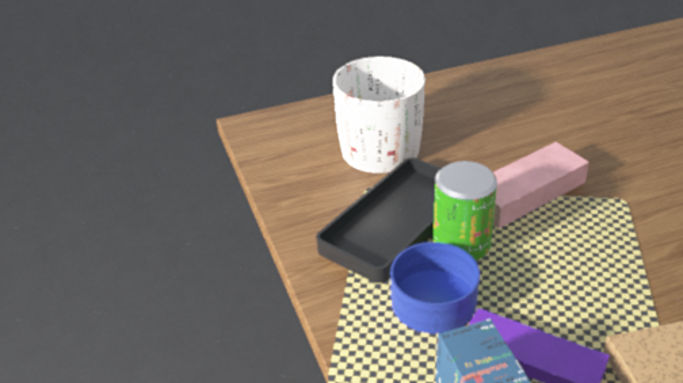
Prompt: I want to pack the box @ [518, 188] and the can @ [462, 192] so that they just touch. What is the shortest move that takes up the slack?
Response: 2.3 centimetres

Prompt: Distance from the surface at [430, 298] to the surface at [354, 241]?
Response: 13.8 centimetres

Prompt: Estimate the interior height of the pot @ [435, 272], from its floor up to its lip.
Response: 4.4 centimetres

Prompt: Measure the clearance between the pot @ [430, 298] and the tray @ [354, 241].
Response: 1.4 centimetres

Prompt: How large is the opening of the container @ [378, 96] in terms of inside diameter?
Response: 12.5 centimetres

